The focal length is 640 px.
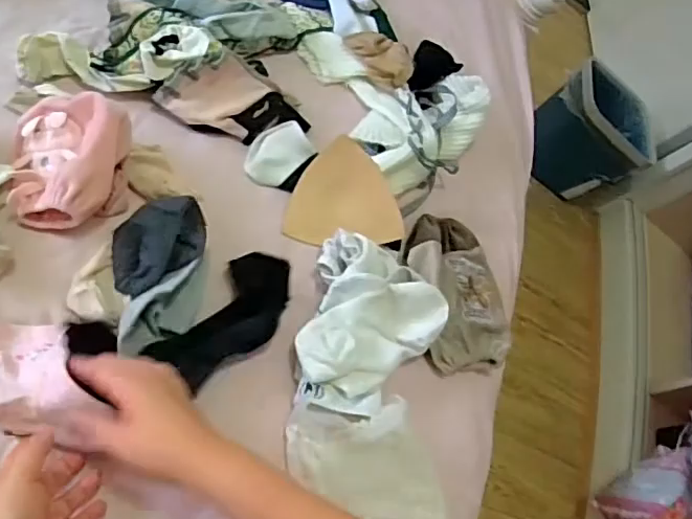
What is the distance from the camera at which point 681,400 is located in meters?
1.307

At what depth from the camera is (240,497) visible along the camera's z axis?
15.17 inches

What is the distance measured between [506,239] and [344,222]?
247 mm

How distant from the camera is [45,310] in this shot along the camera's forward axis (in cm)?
51.4

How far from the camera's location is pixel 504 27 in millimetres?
935

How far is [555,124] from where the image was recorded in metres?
1.400

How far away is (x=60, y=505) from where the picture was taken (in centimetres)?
41.8

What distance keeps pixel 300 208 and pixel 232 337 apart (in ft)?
0.528

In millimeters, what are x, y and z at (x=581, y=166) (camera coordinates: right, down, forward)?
(536, -229, 1379)

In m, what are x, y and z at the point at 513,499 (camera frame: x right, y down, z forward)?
(0.329, 0.415, 1.108)

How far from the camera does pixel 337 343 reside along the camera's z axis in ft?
1.921

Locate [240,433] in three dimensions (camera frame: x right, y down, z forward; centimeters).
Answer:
(-9.5, 15.9, 56.5)

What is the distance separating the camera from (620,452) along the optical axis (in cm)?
120.9

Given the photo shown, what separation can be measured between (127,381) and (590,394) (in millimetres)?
1113

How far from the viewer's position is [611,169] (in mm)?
1389
